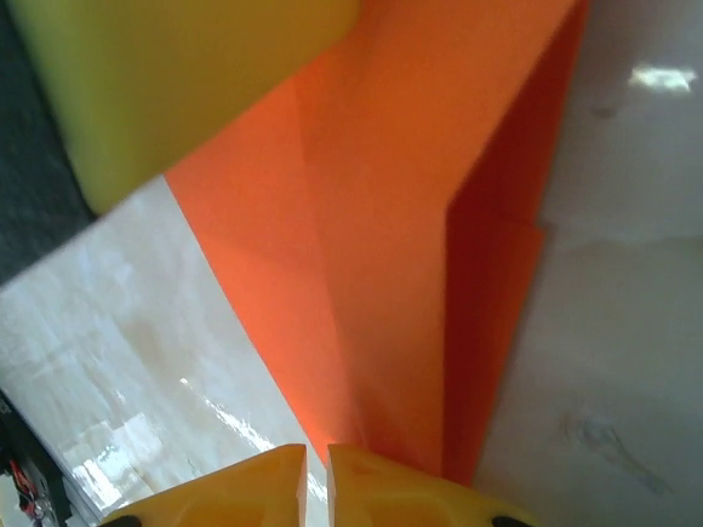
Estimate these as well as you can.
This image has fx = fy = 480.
tool tip to the paper at <412, 233>:
2.0 inches
